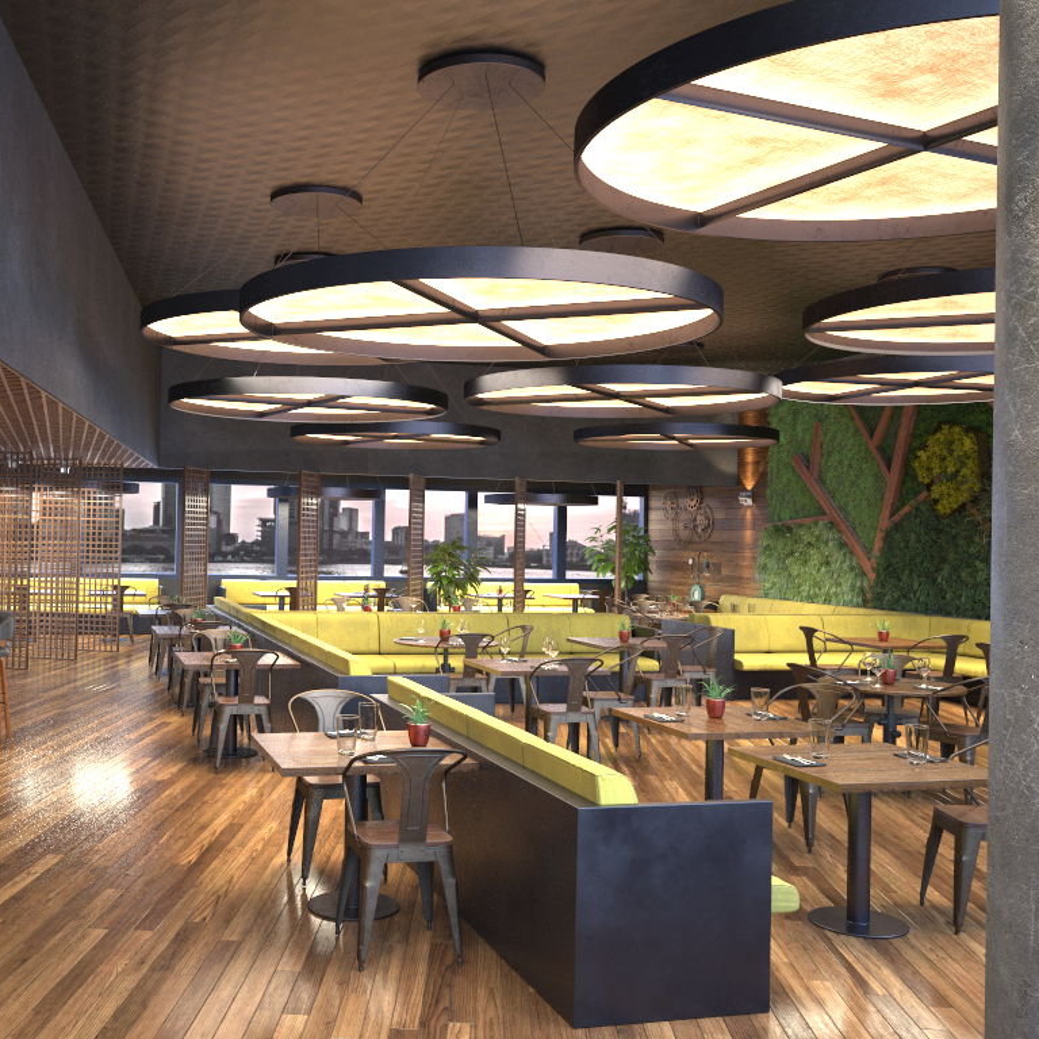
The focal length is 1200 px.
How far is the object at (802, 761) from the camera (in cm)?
558.5
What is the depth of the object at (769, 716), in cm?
696.6
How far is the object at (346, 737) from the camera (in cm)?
550.7
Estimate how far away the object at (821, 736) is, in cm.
567.3
